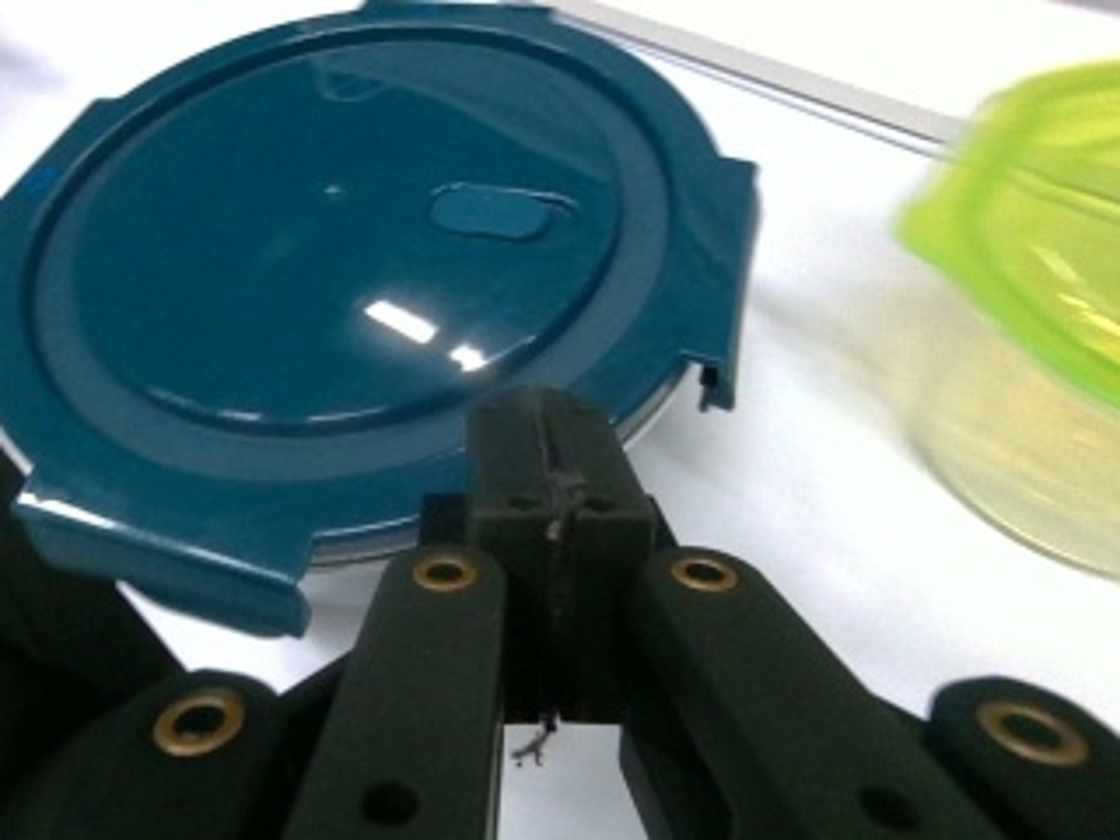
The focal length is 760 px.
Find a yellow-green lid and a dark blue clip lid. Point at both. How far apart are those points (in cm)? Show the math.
Yellow-green lid: pixel (1079, 330), depth: about 12.4 cm
Dark blue clip lid: pixel (351, 299), depth: about 14.0 cm
Difference in the image plane: about 12.1 cm
Depth difference = 14.0 - 12.4 = 1.6 cm
Straight-line distance = sqrt(difference in the image plane^2 + depth difference^2) = sqrt(12.1^2 + 1.6^2) = 12.2 cm
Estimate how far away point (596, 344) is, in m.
0.119
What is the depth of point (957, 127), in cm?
22.4
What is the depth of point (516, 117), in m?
0.168
